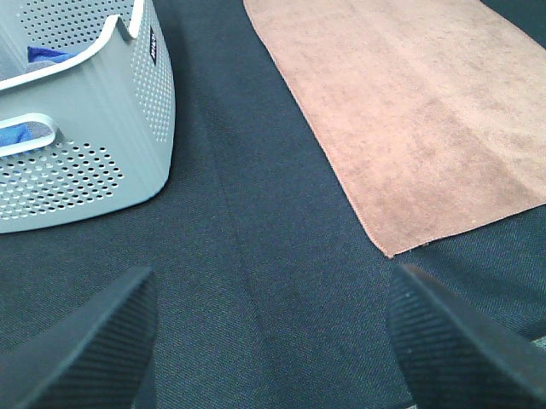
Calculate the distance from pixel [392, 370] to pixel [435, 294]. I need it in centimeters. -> About 25.4 cm.
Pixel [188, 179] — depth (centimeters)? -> About 47.2 cm.
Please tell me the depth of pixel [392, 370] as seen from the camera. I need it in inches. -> About 12.6 in.
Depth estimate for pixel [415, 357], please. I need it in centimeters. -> About 10.3 cm.
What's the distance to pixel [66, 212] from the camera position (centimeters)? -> About 43.4 cm.
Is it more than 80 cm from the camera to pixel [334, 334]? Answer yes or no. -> No.
